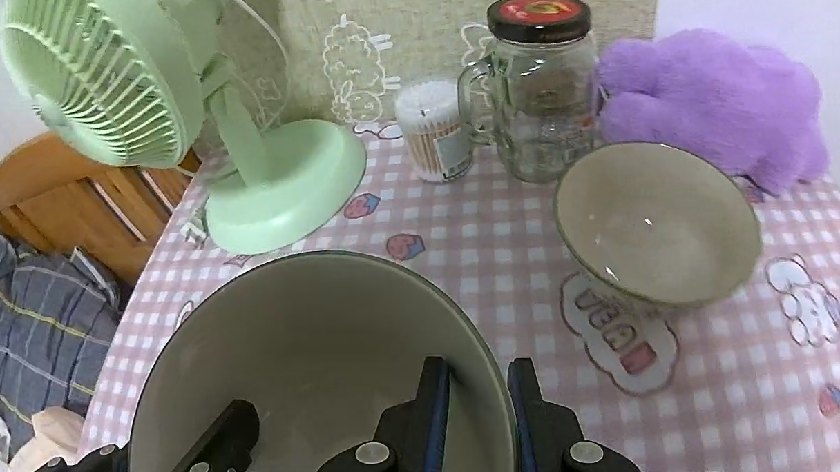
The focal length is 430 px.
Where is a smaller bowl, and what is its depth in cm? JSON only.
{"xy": [660, 225], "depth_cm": 26.3}
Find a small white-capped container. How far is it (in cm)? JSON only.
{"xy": [427, 110], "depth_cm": 30.4}
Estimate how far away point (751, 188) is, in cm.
31.6
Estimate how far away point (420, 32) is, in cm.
34.6
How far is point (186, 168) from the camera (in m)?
0.459
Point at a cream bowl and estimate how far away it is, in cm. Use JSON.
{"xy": [323, 340], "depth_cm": 14.7}
